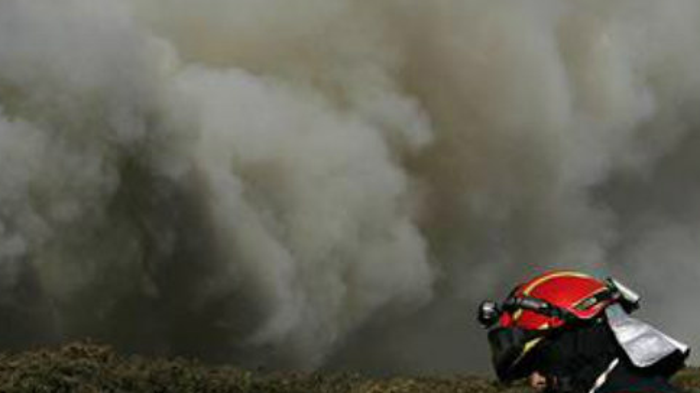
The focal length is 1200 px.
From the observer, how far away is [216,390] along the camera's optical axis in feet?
70.4

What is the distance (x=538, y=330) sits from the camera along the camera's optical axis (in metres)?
3.61

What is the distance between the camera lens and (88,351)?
22.2 meters

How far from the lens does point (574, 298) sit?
11.9 ft

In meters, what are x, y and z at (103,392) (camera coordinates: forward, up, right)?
(19.71, -3.27, -4.12)

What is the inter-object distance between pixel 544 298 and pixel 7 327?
26.2 meters

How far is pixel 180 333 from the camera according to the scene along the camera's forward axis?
1224 inches

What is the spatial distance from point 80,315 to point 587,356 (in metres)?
27.1

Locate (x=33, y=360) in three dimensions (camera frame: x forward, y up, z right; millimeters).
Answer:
(21132, -2939, -5668)

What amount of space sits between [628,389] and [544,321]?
327 mm

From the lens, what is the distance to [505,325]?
368 centimetres

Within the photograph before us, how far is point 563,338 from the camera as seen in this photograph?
3606 millimetres

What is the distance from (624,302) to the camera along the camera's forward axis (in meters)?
3.72

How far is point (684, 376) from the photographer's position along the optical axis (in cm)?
2644

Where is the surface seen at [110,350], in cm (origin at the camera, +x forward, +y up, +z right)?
(2266, -295, -458)
